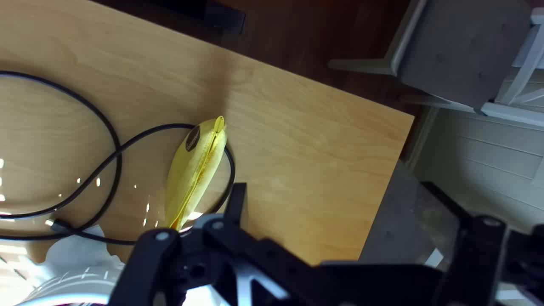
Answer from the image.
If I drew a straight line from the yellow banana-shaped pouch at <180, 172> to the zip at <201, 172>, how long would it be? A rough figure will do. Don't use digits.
thirty-six millimetres
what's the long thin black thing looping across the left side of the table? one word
Cable
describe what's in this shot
A wrist-camera view of a light wooden table with a yellow zipped pouch and a looped black cable on it, a black gripper at the bottom, and a grey-seated chair on the floor beyond.
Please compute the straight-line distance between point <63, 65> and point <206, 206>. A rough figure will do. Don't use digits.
three hundred eleven millimetres
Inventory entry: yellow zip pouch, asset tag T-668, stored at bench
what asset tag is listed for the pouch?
The pouch's asset tag is T-668.
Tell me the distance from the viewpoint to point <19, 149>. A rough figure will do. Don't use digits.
four hundred sixty millimetres
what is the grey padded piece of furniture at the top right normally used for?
Sitting on
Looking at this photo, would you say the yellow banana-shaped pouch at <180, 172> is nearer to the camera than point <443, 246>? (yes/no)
no
